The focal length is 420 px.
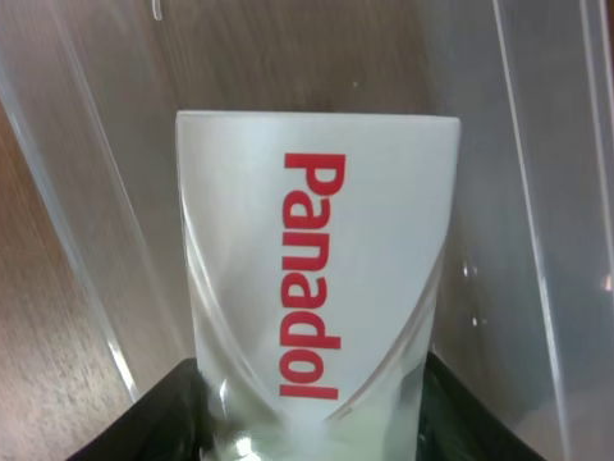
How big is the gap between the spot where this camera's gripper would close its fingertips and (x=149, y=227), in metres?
0.137

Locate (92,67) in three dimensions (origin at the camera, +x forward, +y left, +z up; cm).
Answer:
(18.7, 10.0, 7.6)

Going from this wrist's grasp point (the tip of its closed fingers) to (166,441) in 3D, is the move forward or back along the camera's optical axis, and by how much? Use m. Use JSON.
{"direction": "back", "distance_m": 0.018}

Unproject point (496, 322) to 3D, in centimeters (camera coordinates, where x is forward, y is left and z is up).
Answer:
(21.5, -9.7, -4.7)

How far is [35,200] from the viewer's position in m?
0.201

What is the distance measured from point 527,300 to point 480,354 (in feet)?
0.119

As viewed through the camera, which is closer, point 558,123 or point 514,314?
point 558,123

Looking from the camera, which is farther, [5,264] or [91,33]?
[5,264]

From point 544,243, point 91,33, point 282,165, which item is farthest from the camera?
point 544,243

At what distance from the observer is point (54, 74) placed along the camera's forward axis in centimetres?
18.8

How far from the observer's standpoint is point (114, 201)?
201 mm

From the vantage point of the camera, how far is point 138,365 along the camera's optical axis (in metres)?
0.221

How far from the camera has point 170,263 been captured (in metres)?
0.208

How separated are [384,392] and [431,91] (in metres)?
0.145

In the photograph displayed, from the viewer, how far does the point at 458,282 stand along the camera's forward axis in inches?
8.29

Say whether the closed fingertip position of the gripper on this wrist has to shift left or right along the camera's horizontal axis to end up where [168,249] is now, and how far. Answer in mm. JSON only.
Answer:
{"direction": "left", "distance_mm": 66}

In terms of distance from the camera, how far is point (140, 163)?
197 millimetres

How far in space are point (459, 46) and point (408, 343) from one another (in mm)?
149

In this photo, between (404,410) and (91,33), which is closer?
(404,410)

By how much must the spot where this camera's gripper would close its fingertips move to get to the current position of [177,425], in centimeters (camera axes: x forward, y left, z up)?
(-1.3, 2.2, -0.4)

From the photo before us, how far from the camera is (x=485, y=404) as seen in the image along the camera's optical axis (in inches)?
8.87

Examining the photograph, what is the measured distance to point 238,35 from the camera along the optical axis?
0.605 ft

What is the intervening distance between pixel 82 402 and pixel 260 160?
0.698 ft

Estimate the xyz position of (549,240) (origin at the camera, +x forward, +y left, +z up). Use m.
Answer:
(0.206, -0.118, -0.005)

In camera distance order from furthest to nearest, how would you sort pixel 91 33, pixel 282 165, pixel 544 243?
pixel 544 243
pixel 91 33
pixel 282 165

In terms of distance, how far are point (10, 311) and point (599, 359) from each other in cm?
31.1

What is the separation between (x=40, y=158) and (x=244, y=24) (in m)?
0.118
